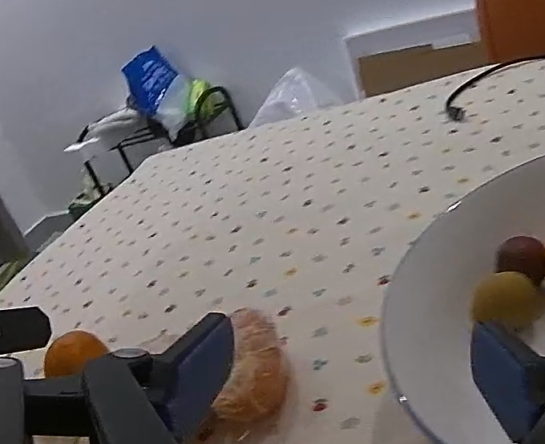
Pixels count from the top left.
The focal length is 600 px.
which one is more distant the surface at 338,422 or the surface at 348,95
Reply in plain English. That would be the surface at 348,95.
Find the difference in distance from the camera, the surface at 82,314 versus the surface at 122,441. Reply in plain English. Around 358 millimeters, I think.
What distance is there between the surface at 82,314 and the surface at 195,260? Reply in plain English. 96 millimeters
